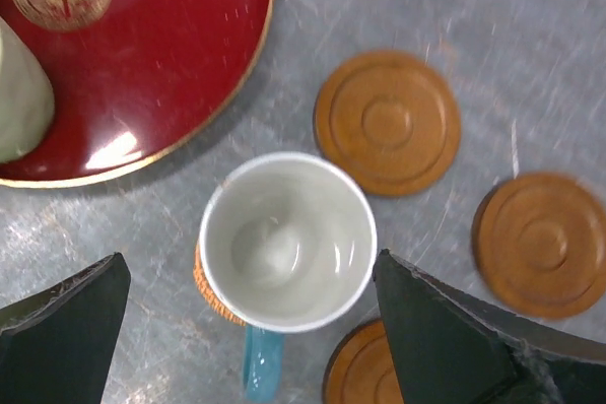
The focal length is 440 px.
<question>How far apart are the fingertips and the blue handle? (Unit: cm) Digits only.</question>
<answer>7.5</answer>
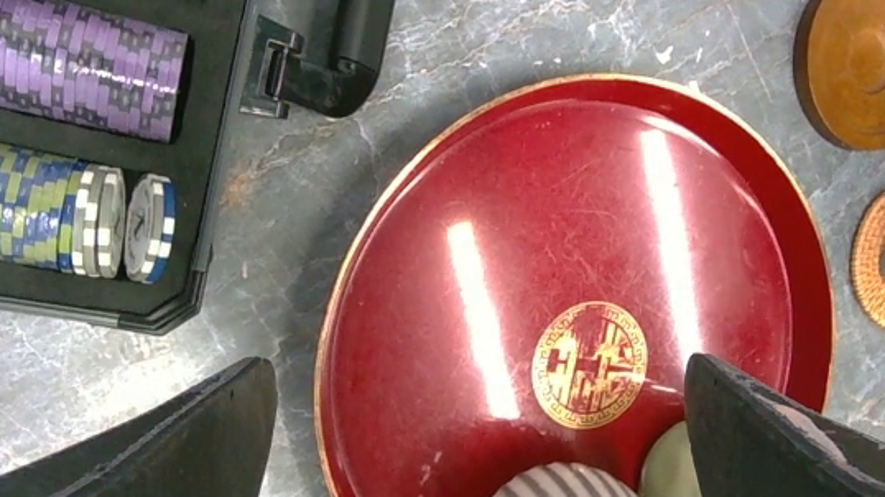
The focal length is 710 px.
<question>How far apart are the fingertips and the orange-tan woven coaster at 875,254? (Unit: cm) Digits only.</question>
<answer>39.6</answer>
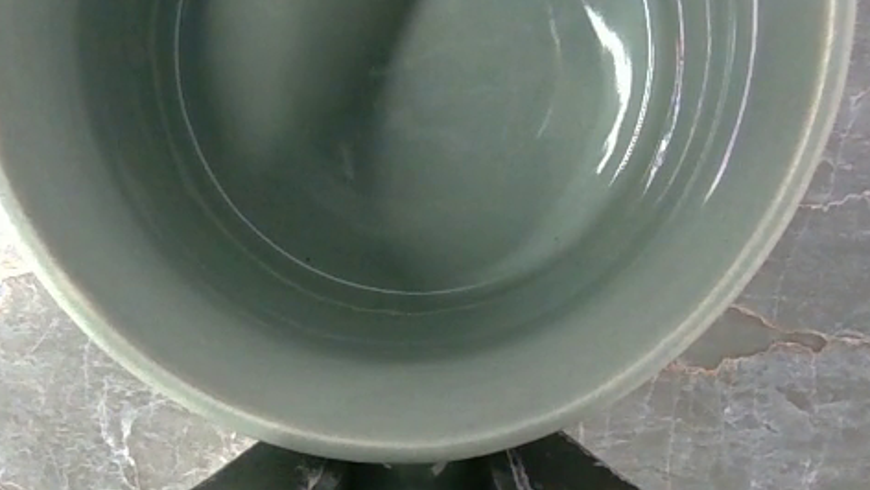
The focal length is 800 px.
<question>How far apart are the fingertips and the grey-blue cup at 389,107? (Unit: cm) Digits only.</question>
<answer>4.9</answer>
